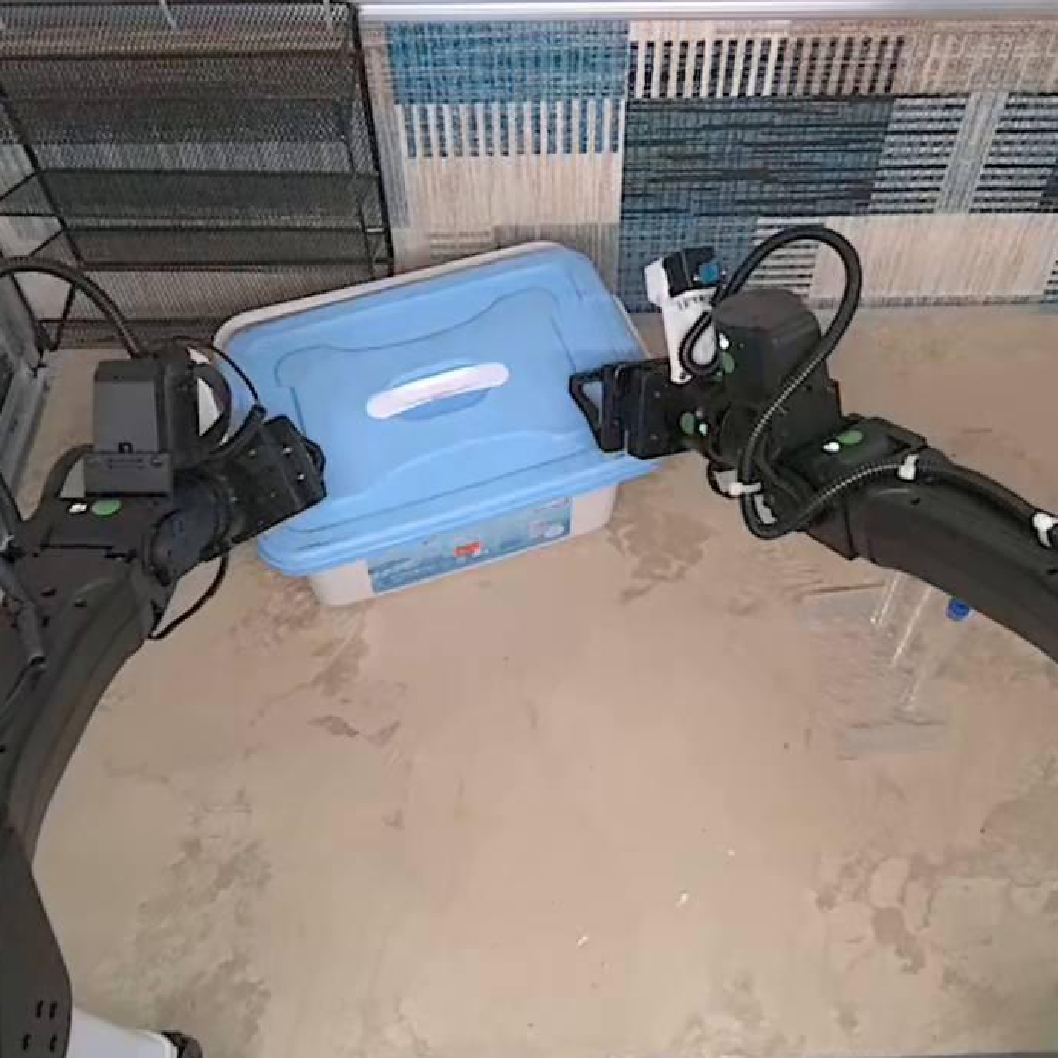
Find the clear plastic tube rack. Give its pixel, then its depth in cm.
(881, 670), 97.1 cm
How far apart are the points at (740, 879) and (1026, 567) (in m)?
0.401
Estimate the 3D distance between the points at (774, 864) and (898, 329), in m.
0.608
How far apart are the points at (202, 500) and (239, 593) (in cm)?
32.9
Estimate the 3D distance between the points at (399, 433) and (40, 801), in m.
0.447
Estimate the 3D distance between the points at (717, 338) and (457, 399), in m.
0.254
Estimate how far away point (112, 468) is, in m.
0.664
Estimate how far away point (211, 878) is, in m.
0.862
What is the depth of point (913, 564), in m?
0.655
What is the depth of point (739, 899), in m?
0.854
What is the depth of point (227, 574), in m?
0.762
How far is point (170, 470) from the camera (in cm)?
66.3
